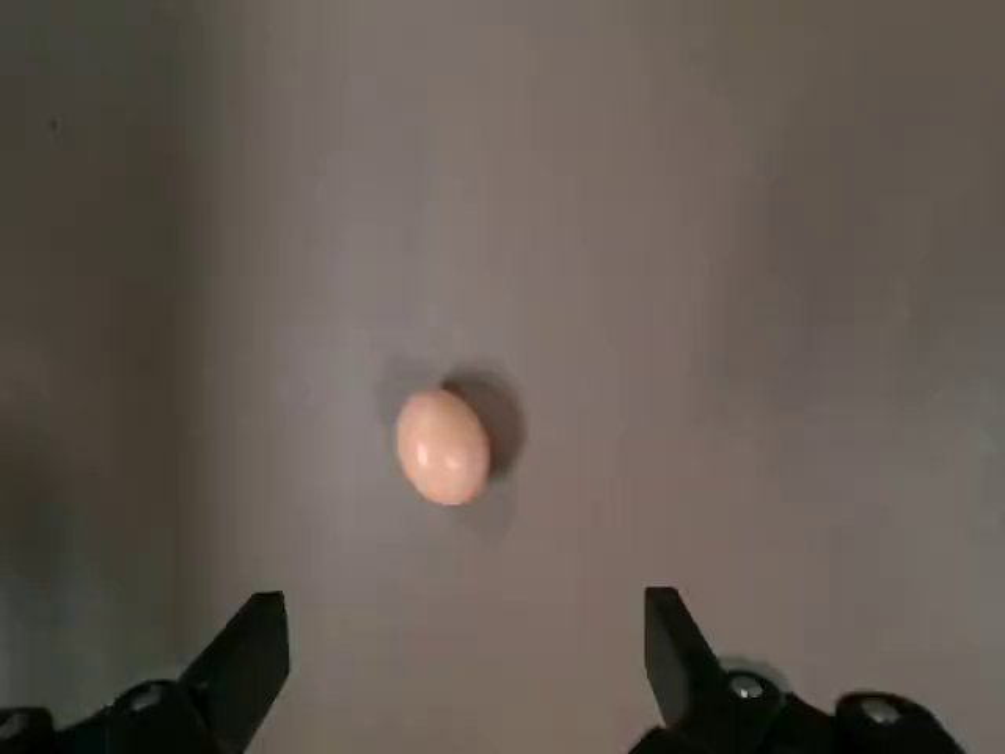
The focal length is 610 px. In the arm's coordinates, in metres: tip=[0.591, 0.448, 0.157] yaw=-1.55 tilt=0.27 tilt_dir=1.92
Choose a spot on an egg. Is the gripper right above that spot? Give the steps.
Egg: pixel (442, 435)
Where the gripper would land: (565, 430)
Offset right in the image: about -0.051 m
Offset up in the image: about 0.004 m
Image right, in the arm's axes = (cos(yaw), sin(yaw)) = (cos(-1.55), sin(-1.55)) = (0.021, -1.000)
Image up, in the arm's axes = (-sin(yaw), cos(yaw)) = (1.000, 0.021)
Move = offset right * image right + offset up * image up = -0.051 * (0.021, -1.000) + 0.004 * (1.000, 0.021) = (0.003, 0.051) m
Goal = tip + move = (0.591, 0.448) + (0.003, 0.051) = (0.594, 0.499) m
Distance to move = sqrt(0.003^2 + 0.051^2) = 0.051 m
Lined up (within 0.02 m)? 0.051 >= 0.02, so no
